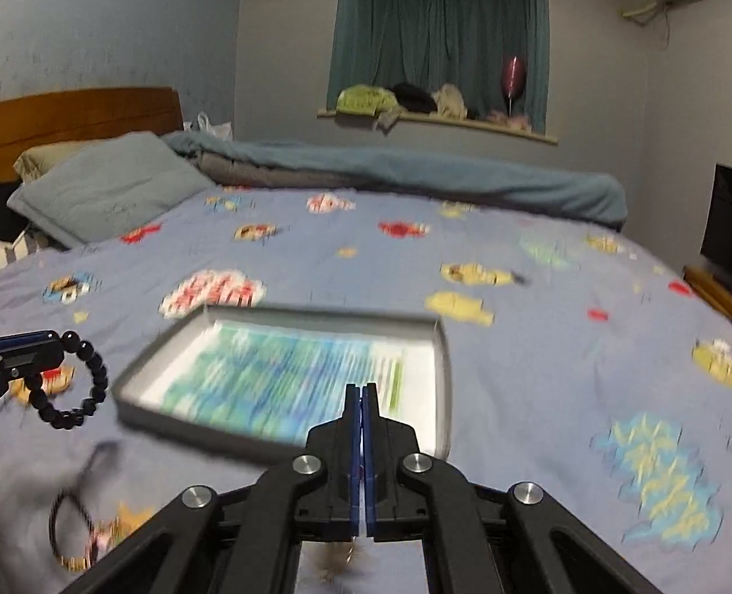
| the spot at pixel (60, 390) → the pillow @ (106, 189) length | 788 mm |
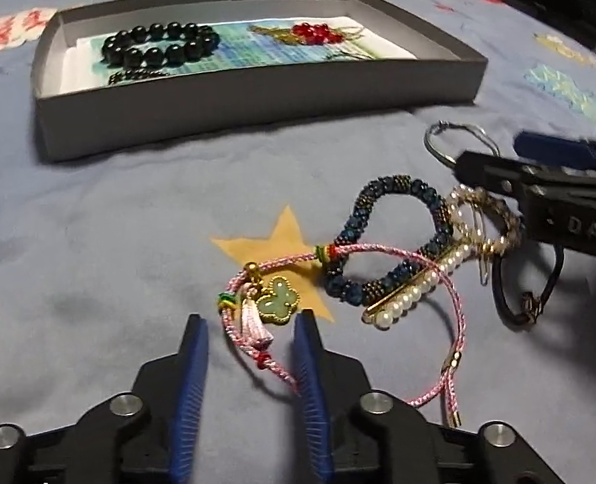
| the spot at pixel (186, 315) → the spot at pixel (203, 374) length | 26 mm |
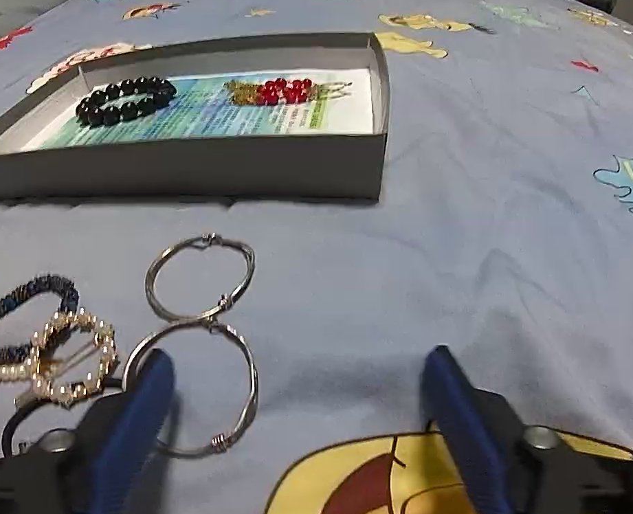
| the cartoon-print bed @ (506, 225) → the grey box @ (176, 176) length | 165 mm |
